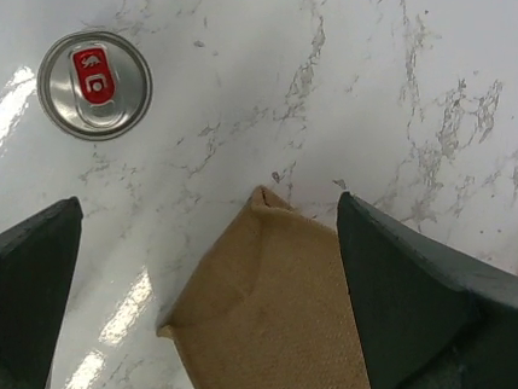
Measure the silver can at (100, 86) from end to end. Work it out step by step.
True size ≈ 5.1 cm
Edge pixels: (38, 86), (151, 86)
Size in pixels = 151 − 38 = 113 px
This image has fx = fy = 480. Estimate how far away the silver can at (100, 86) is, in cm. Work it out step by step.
Depth = focal length × true size / size in pixels = 480 × 5.1 / 113 = 21.7 cm
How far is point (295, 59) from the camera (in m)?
0.385
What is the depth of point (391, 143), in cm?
42.3
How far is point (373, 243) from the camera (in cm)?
11.4
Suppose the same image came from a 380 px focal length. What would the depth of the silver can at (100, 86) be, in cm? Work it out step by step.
Depth = focal length × true size / size in pixels = 380 × 5.1 / 113 = 17.2 cm
